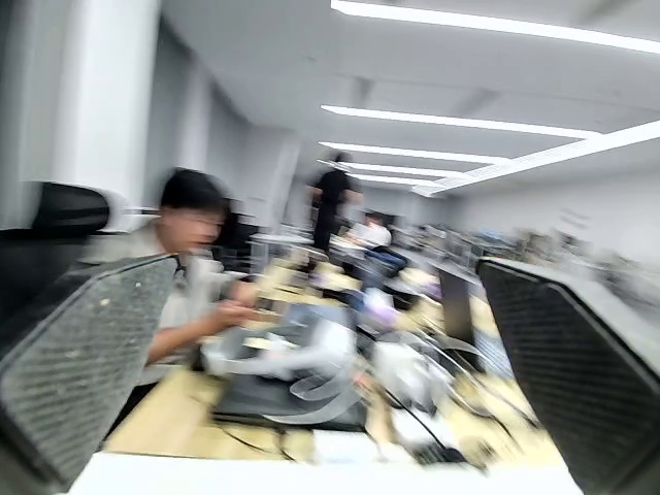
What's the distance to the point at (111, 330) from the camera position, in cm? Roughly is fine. 6 cm
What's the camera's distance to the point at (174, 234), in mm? 840 mm
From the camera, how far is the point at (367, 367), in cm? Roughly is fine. 75 cm
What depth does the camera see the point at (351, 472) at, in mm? 440 mm
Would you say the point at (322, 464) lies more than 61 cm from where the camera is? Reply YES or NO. NO
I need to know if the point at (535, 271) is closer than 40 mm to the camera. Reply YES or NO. NO
